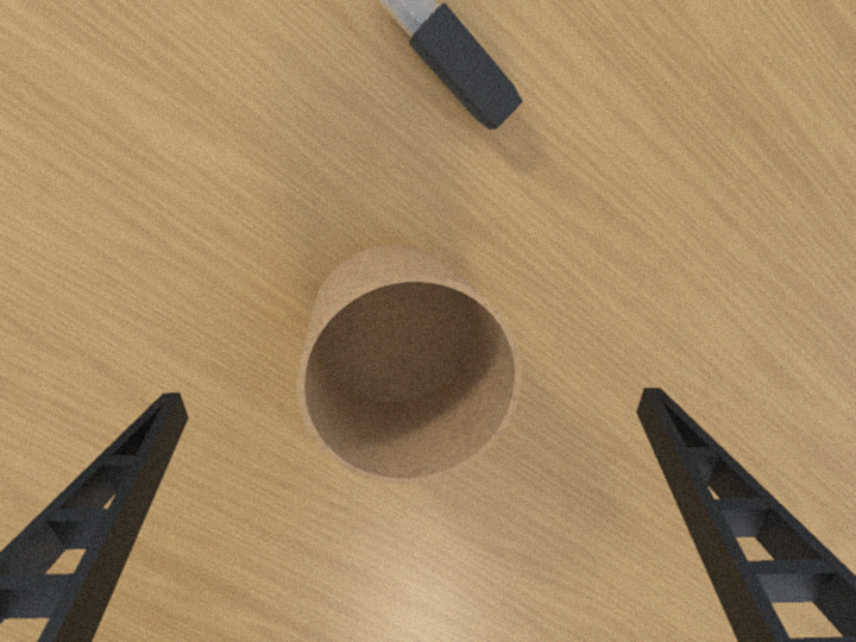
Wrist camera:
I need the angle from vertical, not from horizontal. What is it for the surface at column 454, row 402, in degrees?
1°
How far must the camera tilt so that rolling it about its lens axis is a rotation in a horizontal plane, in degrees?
19°
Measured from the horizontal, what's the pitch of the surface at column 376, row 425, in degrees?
89°
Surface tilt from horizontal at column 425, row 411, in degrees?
89°
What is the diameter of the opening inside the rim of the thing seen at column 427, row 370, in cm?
6.1 centimeters
